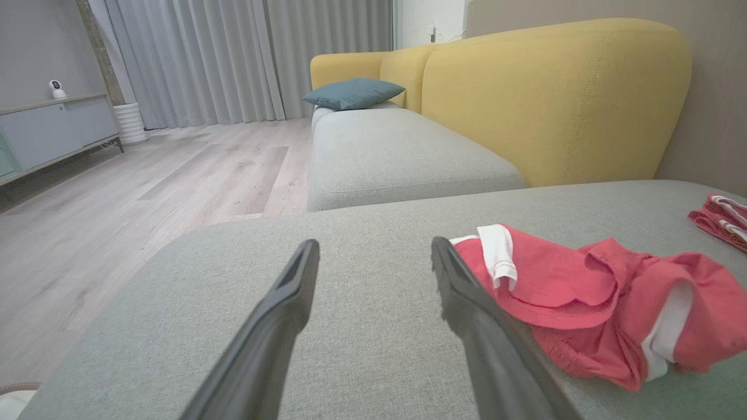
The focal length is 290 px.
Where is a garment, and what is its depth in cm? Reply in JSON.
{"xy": [583, 291], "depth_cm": 22.5}
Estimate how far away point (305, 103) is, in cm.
355.2
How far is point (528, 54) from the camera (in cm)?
75.3
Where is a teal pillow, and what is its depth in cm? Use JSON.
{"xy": [352, 93], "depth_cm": 166.1}
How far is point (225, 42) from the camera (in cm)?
309.9
